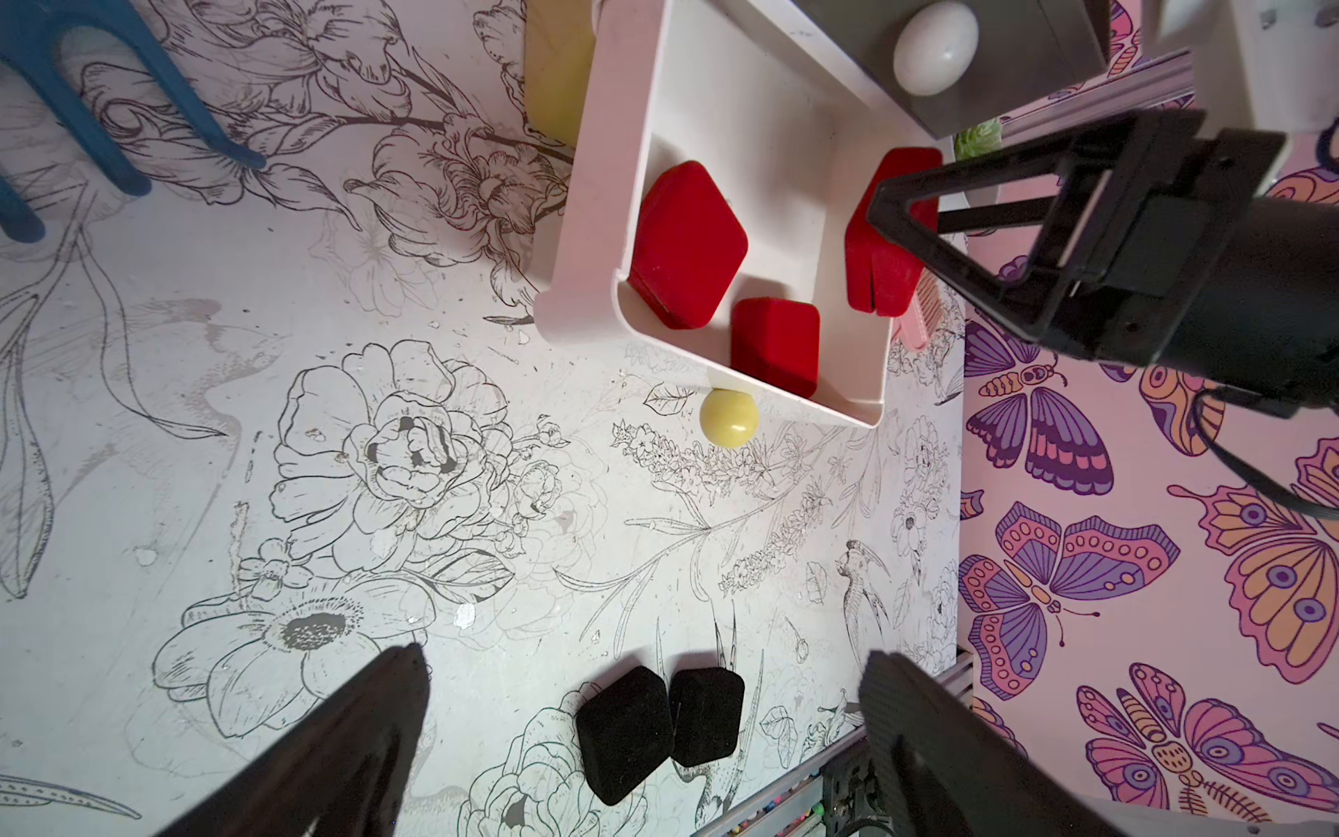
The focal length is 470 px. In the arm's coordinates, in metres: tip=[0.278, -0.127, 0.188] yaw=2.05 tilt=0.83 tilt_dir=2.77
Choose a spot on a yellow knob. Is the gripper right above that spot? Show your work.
Yellow knob: at (727, 413)
Spot straight below the gripper: (420, 532)
Offset right in the image ≈ 0.110 m
Offset up in the image ≈ 0.055 m
Image right, in the arm's axes = (cos(yaw), sin(yaw)) = (cos(2.05), sin(2.05)) = (-0.461, 0.887)
Image up, in the arm's axes = (-sin(yaw), cos(yaw)) = (-0.887, -0.461)
Move = offset right × image right + offset up × image up = 0.110 × (-0.461, 0.887) + 0.055 × (-0.887, -0.461) = (-0.099, 0.072) m
Goal = tip + move = (0.278, -0.127) + (-0.099, 0.072) = (0.179, -0.055) m
Length of the move = √((-0.099)² + 0.072²) = 0.122 m
Lined up (within 0.02 m)? 0.122 ≥ 0.02, so no
